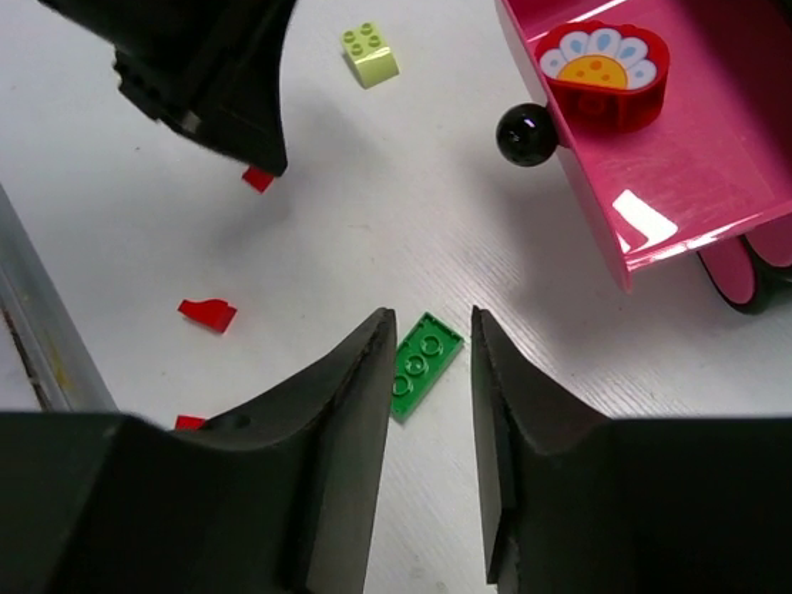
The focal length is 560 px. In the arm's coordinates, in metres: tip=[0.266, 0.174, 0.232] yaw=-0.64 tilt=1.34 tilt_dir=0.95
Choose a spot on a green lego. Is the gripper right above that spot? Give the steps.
Green lego: at (368, 53)
Spot straight below the gripper: (474, 442)
Offset right in the picture ≈ -0.083 m
Offset up in the picture ≈ 0.301 m
Picture right, in the arm's axes = (cos(yaw), sin(yaw)) = (cos(-0.64), sin(-0.64)) = (0.802, -0.597)
Picture up, in the arm's axes = (-sin(yaw), cos(yaw)) = (0.597, 0.802)
Move = offset right * picture right + offset up * picture up = -0.083 * (0.802, -0.597) + 0.301 * (0.597, 0.802) = (0.113, 0.291) m
New position = tip + move = (0.266, 0.174) + (0.113, 0.291) = (0.379, 0.465) m
Length of the move = sqrt(0.113^2 + 0.291^2) = 0.312 m
Lined up (within 0.02 m)? 0.312 >= 0.02, so no
